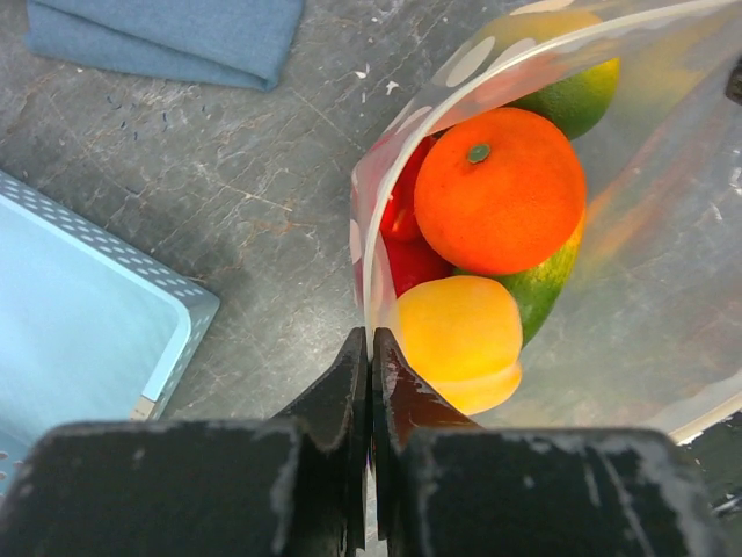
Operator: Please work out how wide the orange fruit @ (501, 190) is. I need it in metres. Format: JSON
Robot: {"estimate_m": 0.075}
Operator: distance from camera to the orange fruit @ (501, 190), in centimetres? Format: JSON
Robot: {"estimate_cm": 18.7}
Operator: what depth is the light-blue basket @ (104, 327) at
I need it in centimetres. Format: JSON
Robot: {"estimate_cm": 36.2}
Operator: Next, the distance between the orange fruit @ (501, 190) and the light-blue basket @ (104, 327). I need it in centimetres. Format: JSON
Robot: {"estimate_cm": 33.2}
